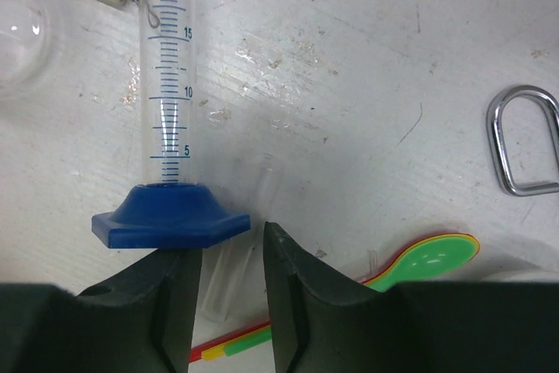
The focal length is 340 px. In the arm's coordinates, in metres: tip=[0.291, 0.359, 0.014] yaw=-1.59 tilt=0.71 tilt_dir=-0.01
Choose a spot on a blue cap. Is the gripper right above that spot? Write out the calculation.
Blue cap: pixel (169, 217)
Spot straight below the gripper: (232, 225)
Gap right in the picture ≈ -0.019 m
Gap up in the picture ≈ 0.015 m
Picture right, in the arm's axes = (cos(yaw), sin(yaw)) = (cos(-1.59), sin(-1.59)) = (-0.019, -1.000)
Picture up, in the arm's axes = (-sin(yaw), cos(yaw)) = (1.000, -0.019)
Move = gap right · picture right + gap up · picture up = -0.019 · (-0.019, -1.000) + 0.015 · (1.000, -0.019) = (0.015, 0.019) m
New position = tip + move = (0.291, 0.359) + (0.015, 0.019) = (0.306, 0.378) m
Length of the move = √(0.015² + 0.019²) = 0.024 m
Lined up (within 0.02 m)? 0.024 ≥ 0.02, so no
